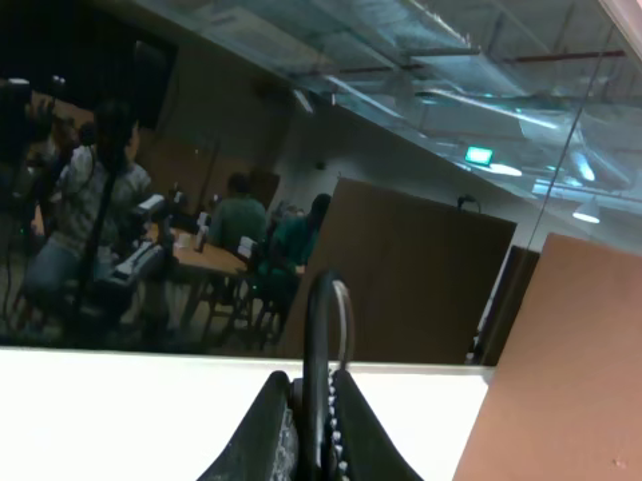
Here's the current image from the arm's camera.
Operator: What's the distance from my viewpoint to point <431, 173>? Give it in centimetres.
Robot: 91.4
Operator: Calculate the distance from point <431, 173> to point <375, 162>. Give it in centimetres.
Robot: 16.1
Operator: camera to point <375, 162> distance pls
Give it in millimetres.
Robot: 818
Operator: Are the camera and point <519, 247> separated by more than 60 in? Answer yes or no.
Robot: No
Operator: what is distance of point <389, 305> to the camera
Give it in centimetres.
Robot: 92.2
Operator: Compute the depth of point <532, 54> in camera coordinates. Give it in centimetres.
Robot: 106.9
